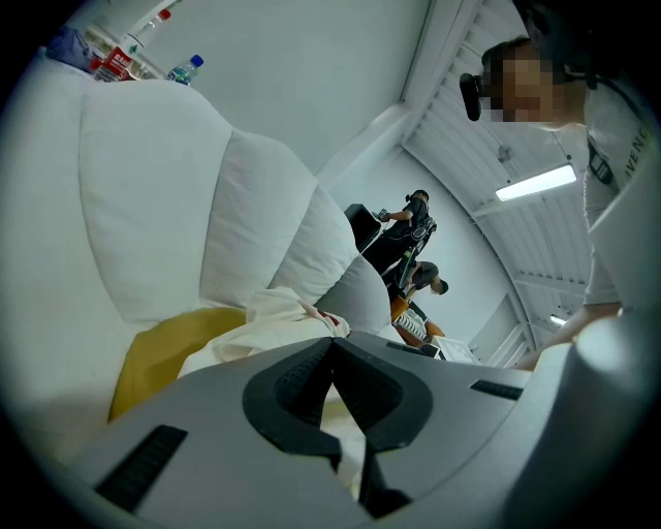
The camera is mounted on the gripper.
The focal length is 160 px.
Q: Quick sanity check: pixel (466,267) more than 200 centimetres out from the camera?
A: yep
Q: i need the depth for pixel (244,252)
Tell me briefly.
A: Maybe 28 centimetres.
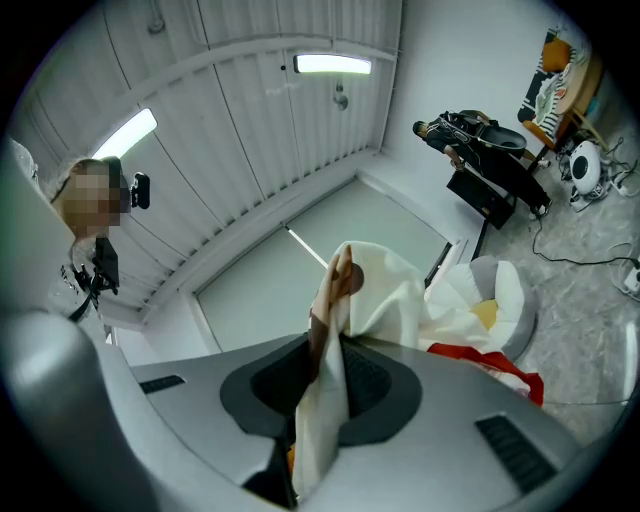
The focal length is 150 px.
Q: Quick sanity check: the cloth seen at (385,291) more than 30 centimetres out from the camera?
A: nope
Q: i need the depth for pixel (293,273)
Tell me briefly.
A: Maybe 223 centimetres.
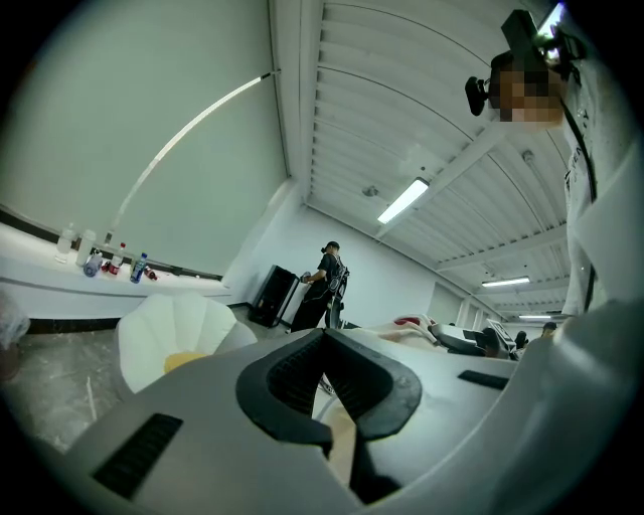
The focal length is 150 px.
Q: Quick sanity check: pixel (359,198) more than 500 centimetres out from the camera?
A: nope
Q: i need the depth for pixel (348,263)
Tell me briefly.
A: Maybe 391 centimetres.
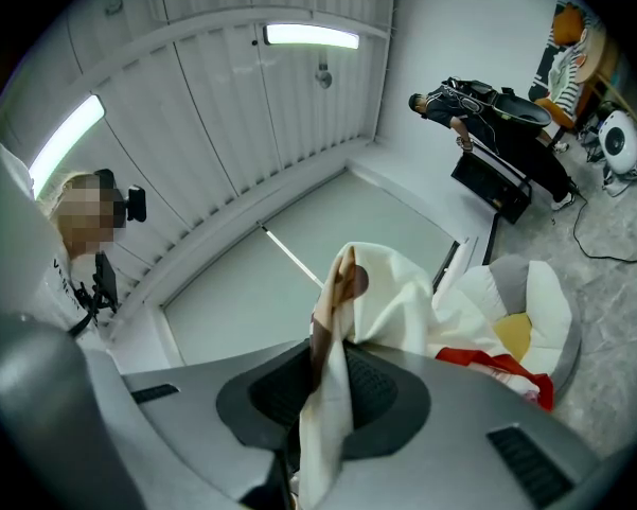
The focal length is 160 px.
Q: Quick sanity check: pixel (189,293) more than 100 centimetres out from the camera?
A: yep
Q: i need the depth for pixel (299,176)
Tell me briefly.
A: Maybe 246 centimetres.
